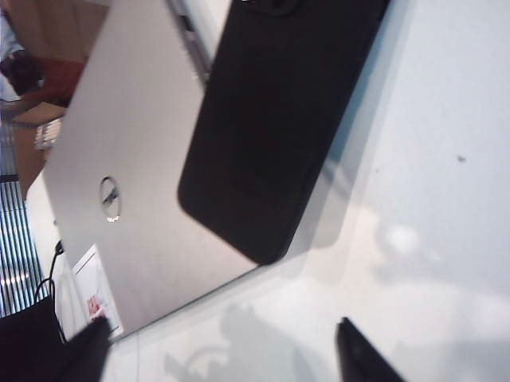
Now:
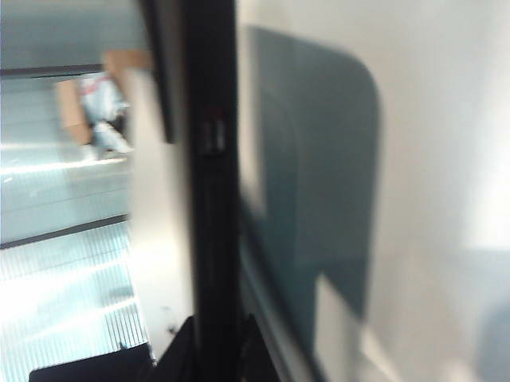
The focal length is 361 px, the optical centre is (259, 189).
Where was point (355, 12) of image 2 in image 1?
out of view
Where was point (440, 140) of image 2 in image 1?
out of view
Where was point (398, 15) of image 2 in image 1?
out of view
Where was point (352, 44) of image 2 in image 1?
out of view
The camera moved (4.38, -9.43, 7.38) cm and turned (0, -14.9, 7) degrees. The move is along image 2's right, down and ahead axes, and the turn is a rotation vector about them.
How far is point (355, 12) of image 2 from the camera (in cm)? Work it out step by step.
In image 1: out of view, so can't triangulate
Estimated depth ≈ 7.1 cm
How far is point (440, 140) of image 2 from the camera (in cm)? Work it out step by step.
In image 1: out of view, so can't triangulate
Estimated depth ≈ 6.4 cm
